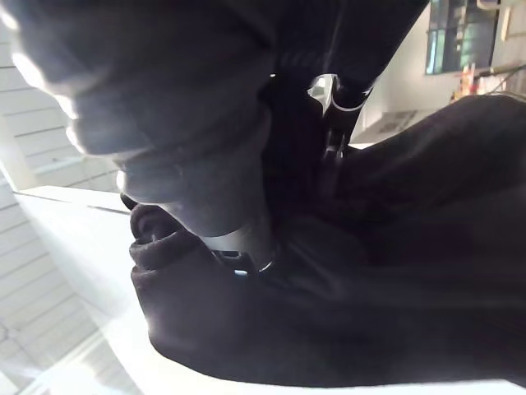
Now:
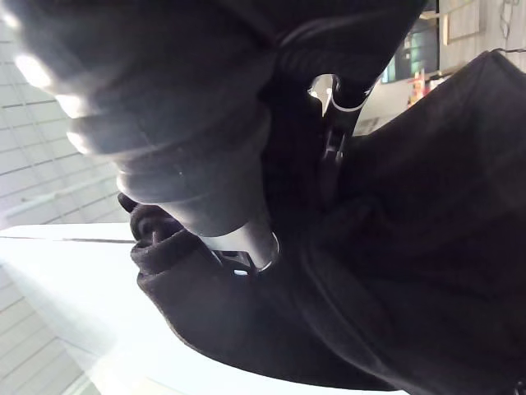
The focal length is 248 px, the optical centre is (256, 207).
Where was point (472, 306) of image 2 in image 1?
out of view
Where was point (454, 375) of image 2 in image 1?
out of view
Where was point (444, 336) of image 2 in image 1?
out of view
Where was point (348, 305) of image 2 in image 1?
on the gripper
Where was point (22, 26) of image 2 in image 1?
on the gripper
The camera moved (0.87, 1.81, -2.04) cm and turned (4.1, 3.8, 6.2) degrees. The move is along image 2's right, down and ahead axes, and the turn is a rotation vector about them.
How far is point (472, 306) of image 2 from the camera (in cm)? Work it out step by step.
In image 1: out of view, so can't triangulate
Depth ~ 8.6 cm
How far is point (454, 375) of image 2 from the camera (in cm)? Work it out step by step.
In image 1: out of view, so can't triangulate
Depth ~ 7.3 cm
